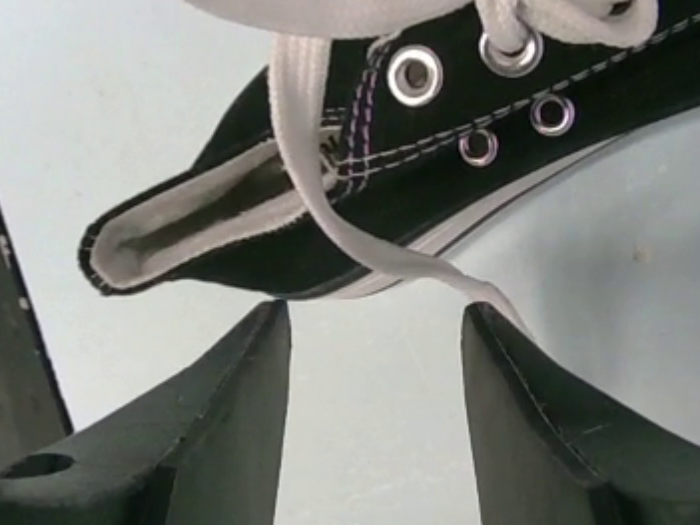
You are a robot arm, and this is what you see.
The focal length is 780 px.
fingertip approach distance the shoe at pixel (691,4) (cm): 2
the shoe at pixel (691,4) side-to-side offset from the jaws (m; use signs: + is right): 0.05
